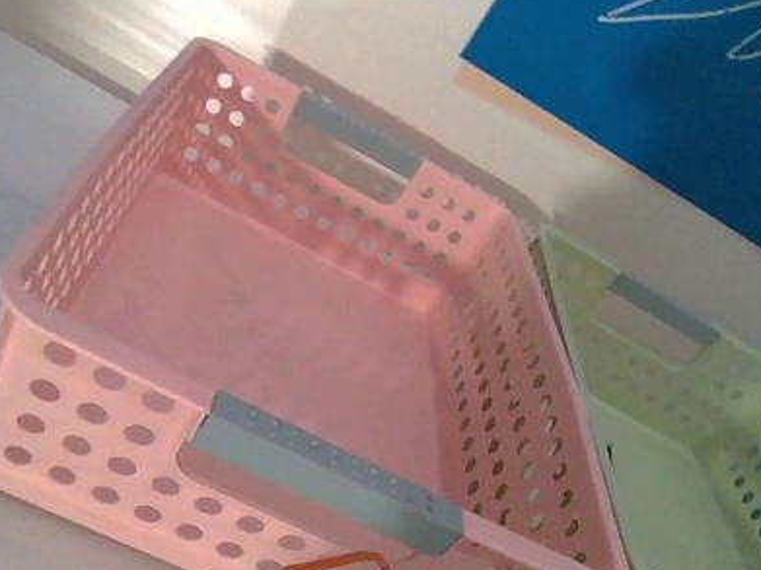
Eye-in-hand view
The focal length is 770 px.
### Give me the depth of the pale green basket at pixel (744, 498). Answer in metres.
0.479 m

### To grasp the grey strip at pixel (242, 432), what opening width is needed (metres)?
0.015 m

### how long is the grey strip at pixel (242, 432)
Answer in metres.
0.078 m

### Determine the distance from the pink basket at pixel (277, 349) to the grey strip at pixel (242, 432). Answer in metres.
0.183 m

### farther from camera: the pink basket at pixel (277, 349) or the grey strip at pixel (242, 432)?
The pink basket

